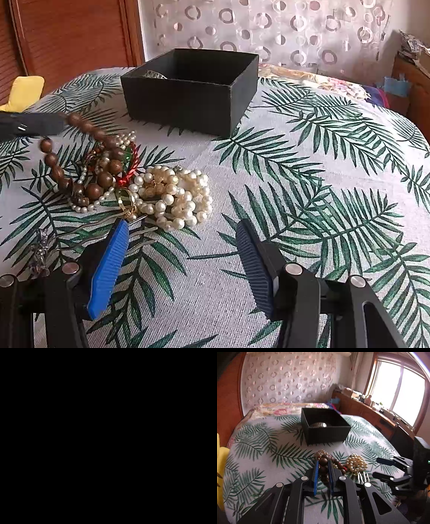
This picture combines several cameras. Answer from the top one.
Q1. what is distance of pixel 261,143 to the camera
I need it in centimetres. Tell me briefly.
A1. The depth of pixel 261,143 is 22.3 centimetres.

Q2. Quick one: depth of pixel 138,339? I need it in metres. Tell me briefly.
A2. Seen from the camera, pixel 138,339 lies at a depth of 0.095 metres.

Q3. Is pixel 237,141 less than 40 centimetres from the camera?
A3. Yes.

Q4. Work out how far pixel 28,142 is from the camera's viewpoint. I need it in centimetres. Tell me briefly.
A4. The z-distance from the camera to pixel 28,142 is 23.3 centimetres.

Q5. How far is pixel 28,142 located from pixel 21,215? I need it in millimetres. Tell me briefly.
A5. Measured in 3D, the distance from pixel 28,142 to pixel 21,215 is 142 millimetres.

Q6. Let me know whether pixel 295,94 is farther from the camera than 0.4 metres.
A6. No.

